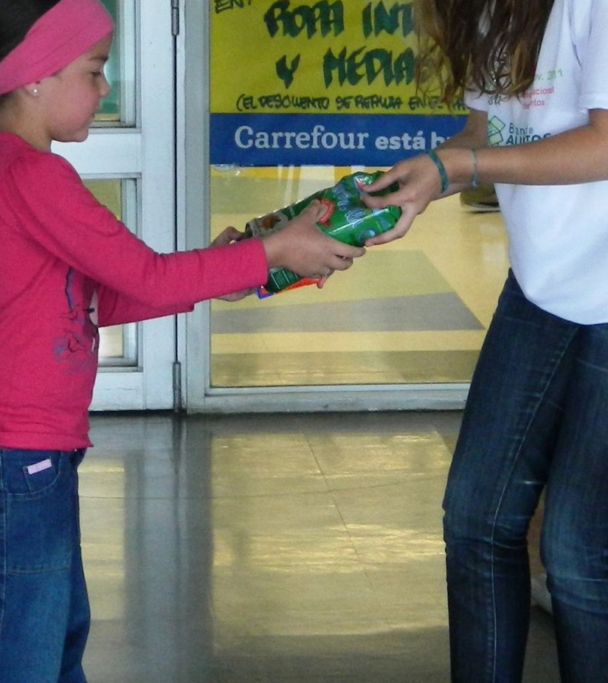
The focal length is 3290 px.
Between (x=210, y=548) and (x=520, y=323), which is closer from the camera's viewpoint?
(x=520, y=323)

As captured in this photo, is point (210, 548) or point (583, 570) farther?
point (210, 548)

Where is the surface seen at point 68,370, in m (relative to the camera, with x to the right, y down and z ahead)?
(-0.34, 0.04, 4.76)

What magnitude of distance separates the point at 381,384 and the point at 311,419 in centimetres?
31

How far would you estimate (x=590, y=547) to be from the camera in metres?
4.76

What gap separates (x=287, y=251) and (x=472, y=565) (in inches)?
25.6

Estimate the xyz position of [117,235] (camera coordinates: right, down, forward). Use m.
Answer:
(-0.26, -0.15, 4.61)

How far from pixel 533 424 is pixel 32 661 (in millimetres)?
822

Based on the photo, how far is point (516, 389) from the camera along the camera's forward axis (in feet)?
16.1

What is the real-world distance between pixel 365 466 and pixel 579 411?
5.12 m

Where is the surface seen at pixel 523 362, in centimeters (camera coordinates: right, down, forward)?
(33, 3, 491)

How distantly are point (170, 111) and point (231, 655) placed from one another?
374 cm

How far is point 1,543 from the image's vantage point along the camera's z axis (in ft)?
15.5

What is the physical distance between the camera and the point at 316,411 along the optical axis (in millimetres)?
11081

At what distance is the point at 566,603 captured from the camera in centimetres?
484

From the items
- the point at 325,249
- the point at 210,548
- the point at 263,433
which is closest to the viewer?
the point at 325,249

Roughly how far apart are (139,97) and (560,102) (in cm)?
587

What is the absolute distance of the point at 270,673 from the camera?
685 centimetres

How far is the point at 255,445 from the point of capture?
10260mm

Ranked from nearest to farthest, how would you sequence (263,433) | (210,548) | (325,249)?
(325,249), (210,548), (263,433)

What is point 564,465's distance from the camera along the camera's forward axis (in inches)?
188

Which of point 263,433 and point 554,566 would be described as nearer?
point 554,566

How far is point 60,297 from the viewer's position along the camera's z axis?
4736 mm
